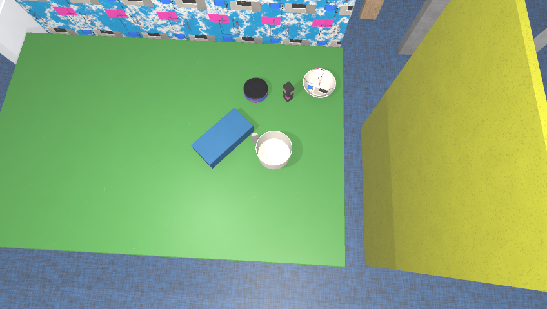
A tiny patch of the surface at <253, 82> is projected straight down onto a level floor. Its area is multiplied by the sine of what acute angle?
Roughly 90°.
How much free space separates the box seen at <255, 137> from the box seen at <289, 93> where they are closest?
Roughly 171 millimeters.
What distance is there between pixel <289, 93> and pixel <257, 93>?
Roughly 115 millimeters.
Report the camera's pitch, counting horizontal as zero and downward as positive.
Roughly 73°.
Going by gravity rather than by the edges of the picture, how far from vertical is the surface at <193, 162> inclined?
Roughly 90°.
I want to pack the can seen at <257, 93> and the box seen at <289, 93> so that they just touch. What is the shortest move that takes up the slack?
Roughly 52 millimeters.
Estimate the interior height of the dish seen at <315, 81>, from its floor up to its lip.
Roughly 24 millimeters.
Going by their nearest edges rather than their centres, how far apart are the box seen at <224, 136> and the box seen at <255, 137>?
Roughly 21 millimeters.
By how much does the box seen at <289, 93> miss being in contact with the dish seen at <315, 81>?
Roughly 45 millimeters.
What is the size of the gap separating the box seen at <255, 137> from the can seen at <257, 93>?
Roughly 136 millimeters.
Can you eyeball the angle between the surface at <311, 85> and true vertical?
Roughly 89°.
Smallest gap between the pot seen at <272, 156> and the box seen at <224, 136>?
Roughly 48 millimeters.
